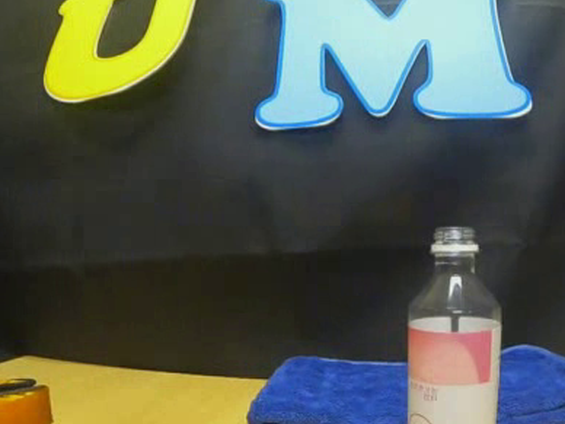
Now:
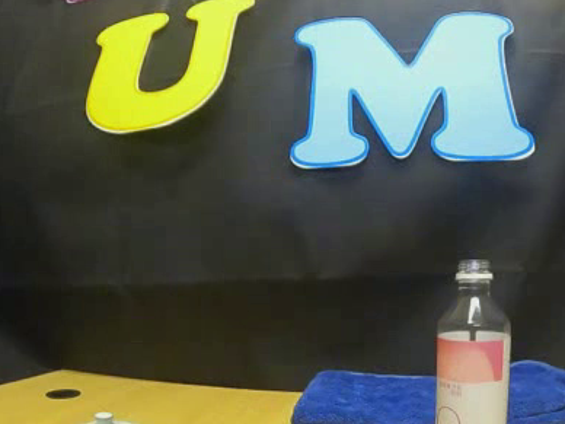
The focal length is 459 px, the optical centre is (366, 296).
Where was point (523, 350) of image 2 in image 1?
[518, 336]
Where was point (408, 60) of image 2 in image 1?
[388, 12]
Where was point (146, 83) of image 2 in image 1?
[104, 49]
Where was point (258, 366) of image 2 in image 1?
[225, 351]
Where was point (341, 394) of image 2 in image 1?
[307, 386]
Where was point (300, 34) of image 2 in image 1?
out of view
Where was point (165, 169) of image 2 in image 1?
[123, 138]
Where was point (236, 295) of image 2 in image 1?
[198, 273]
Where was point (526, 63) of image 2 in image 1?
[521, 16]
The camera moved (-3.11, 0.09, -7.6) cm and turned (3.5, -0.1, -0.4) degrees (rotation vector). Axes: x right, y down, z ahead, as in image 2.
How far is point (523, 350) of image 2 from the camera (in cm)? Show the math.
Same point in image 1: (518, 336)
Lens distortion: too large to triangulate
Estimated depth ≈ 64.6 cm
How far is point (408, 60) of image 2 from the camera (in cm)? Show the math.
Same point in image 1: (388, 12)
Lens distortion: too large to triangulate
Estimated depth ≈ 64.8 cm
